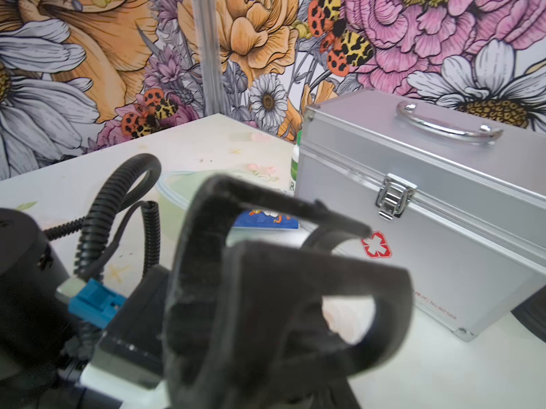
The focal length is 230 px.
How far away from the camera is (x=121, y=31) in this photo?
495mm

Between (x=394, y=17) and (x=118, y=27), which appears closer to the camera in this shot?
(x=394, y=17)

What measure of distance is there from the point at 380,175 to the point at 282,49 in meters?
0.42

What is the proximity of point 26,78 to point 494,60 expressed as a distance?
2.427ft

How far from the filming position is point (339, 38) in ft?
1.41

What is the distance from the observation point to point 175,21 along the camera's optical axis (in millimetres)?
561

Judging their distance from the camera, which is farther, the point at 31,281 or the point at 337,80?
the point at 337,80

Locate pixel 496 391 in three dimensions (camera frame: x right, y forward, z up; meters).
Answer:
(0.213, 0.199, -0.166)

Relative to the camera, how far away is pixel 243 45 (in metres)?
0.58

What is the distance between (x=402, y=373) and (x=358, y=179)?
0.18 m

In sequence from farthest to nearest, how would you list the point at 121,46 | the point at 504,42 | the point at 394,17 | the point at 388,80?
the point at 121,46
the point at 388,80
the point at 394,17
the point at 504,42

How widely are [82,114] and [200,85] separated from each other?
28.9 cm

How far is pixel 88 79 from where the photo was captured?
1.587ft

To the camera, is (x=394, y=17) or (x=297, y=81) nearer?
(x=394, y=17)

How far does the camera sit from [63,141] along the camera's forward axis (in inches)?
19.33

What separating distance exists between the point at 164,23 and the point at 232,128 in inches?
9.84

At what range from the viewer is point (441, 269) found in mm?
215

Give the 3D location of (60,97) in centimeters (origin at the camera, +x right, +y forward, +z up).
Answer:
(-40.0, 46.4, 18.7)

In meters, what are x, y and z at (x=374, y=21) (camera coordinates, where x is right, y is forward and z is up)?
(0.171, 0.386, 0.284)

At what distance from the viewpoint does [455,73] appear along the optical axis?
347 millimetres

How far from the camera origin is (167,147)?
52.0 centimetres

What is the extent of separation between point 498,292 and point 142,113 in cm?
70.6

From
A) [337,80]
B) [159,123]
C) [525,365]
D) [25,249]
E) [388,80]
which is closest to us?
[25,249]
